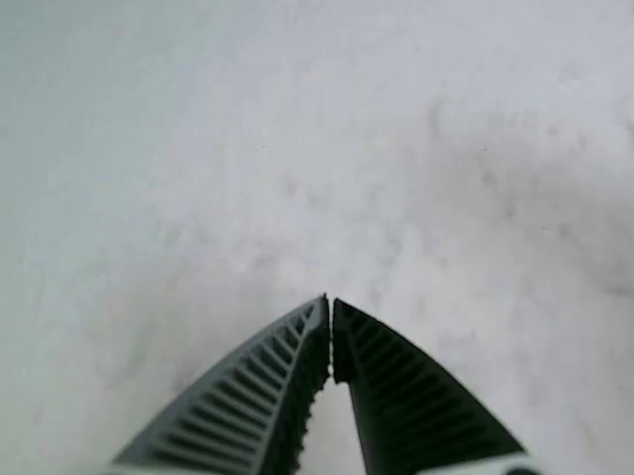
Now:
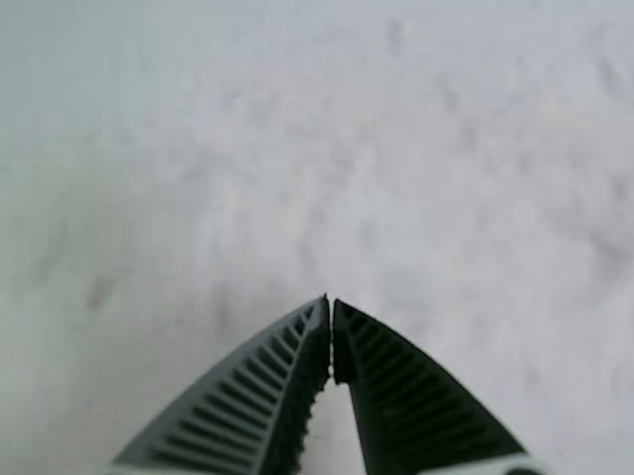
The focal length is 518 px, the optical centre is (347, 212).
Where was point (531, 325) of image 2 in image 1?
[584, 388]
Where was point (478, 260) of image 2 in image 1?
[525, 327]
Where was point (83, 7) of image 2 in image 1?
[159, 128]
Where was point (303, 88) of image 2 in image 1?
[350, 180]
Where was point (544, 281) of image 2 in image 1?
[591, 343]
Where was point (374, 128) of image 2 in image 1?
[416, 211]
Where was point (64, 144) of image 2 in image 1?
[149, 247]
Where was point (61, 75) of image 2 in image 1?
[144, 188]
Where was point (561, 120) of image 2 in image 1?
[589, 189]
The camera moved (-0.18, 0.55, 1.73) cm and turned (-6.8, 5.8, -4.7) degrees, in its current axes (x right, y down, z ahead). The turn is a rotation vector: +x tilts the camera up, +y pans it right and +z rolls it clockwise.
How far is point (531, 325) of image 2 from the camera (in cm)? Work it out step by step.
Same point in image 1: (584, 388)
Lens distortion: small
Corrected for the turn = (584, 388) rotated by (6.8, -5.8, 4.7) degrees = (505, 332)
Shift in x = 505 - 531 = -26 px
Pixels from centre = 505 - 347 = 158 px
Depth = (focal length × move right - pixels from centre × move ahead) / shift = (518 × (-0.18) - 158 × 1.73) / (-26) = (-93.24 - 273.34) / (-26) = -366.58 / (-26) = 14.1 cm
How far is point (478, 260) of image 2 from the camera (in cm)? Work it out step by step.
Same point in image 1: (525, 327)
Lens distortion: small
Corrected for the turn = (525, 327) rotated by (6.8, -5.8, 4.7) degrees = (458, 273)
Shift in x = 458 - 478 = -20 px
Pixels from centre = 458 - 347 = 111 px
Depth = (focal length × move right - pixels from centre × move ahead) / shift = (518 × (-0.18) - 111 × 1.73) / (-20) = (-93.24 - 192.03) / (-20) = -285.27 / (-20) = 14.3 cm
